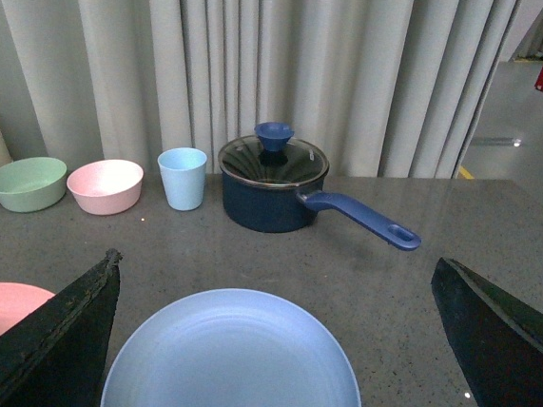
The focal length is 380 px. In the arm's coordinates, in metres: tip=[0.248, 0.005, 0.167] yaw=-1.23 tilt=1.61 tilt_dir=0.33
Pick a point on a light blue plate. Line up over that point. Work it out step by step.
Light blue plate: at (231, 356)
Going straight down, the gripper lands: below the image
Offset right in the image ~ -0.023 m
Offset up in the image ~ 0.182 m
Image right, in the arm's axes = (cos(yaw), sin(yaw)) = (cos(-1.23), sin(-1.23)) = (0.334, -0.942)
Image up, in the arm's axes = (-sin(yaw), cos(yaw)) = (0.942, 0.334)
Move = offset right * image right + offset up * image up = -0.023 * (0.334, -0.942) + 0.182 * (0.942, 0.334) = (0.164, 0.082) m
Goal = tip + move = (0.248, 0.005) + (0.164, 0.082) = (0.412, 0.087) m
Distance to move = sqrt(0.164**2 + 0.082**2) = 0.183 m
Lined up before the move (within 0.02 m)? 0.183 >= 0.02, so no
